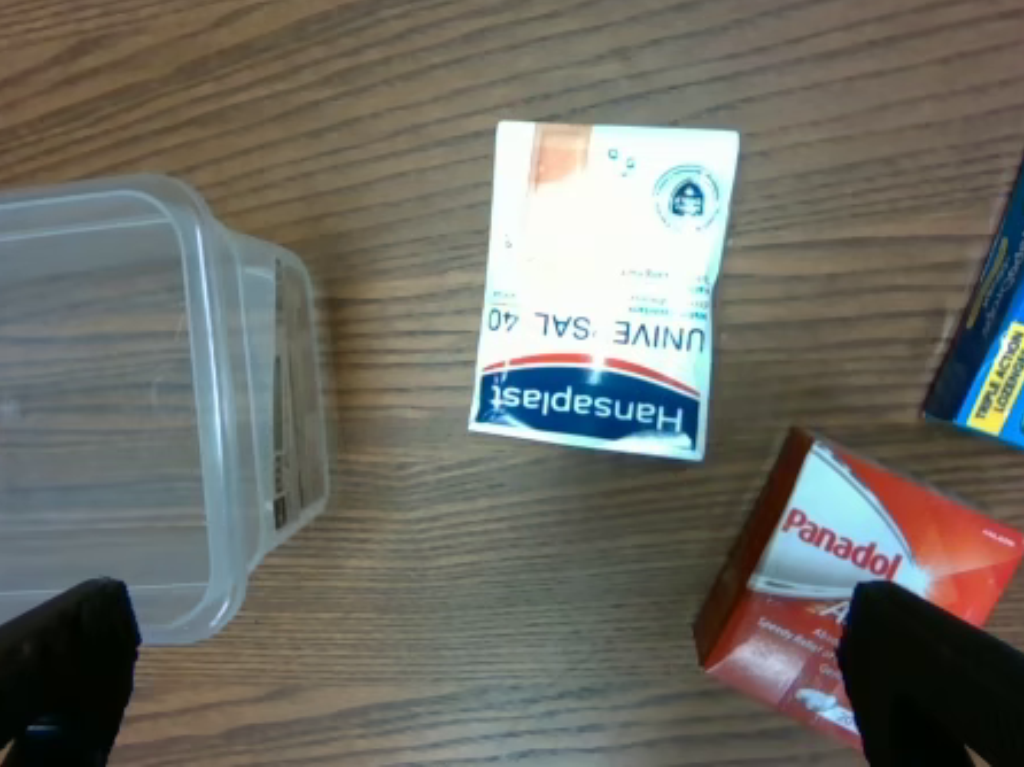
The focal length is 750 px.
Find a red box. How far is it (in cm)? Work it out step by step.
Location: (848, 524)
Endpoints: (796, 716), (913, 480)
Size in the image = √((913 - 796)² + (716 - 480)²) = 263 px
Actual size ≈ 8.6 cm
Depth = focal length × actual size / size in the image = 750 × 8.6 / 263 = 24.5 cm
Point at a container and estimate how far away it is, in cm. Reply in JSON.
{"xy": [53, 432], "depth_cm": 32.8}
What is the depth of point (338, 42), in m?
0.298
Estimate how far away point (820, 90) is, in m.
0.264
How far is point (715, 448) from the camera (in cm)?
27.5
